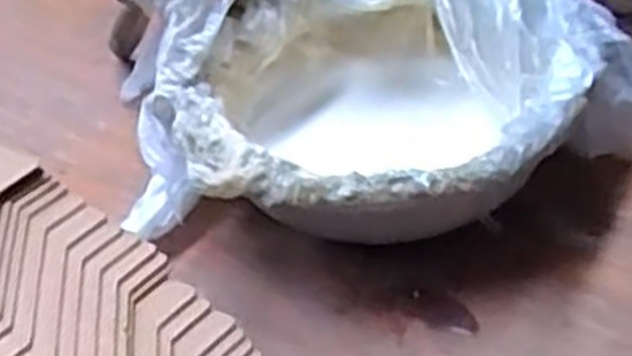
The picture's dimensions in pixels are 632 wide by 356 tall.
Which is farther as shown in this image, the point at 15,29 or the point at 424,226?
the point at 15,29

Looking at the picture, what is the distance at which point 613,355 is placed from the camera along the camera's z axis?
39.6 centimetres

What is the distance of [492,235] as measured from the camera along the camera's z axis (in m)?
0.458

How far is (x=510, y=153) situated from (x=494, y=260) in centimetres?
7.4

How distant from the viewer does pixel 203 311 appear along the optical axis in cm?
39.1

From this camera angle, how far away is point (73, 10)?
703mm

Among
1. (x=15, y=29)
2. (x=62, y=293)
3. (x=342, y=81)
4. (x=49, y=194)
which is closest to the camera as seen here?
(x=62, y=293)

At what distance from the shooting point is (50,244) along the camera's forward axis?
1.341ft

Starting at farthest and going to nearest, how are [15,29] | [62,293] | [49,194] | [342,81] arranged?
[15,29], [342,81], [49,194], [62,293]

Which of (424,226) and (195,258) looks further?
(195,258)

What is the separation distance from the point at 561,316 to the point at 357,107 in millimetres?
181

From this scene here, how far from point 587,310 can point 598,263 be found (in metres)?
0.031

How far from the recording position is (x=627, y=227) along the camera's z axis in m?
0.454

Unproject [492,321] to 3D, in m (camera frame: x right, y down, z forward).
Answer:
(0.077, 0.063, 0.420)

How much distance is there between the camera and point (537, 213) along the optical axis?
1.538 feet

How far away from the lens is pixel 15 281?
0.387 meters

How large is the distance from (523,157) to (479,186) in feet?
0.076

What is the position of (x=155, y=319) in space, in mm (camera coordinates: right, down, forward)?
(-64, 56, 384)

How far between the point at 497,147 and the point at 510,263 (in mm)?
76

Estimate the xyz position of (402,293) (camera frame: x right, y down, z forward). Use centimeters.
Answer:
(3.9, 5.3, 43.9)

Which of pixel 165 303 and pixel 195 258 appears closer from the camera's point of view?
pixel 165 303

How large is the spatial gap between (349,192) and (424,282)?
0.072 meters

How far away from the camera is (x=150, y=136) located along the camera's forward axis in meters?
0.526
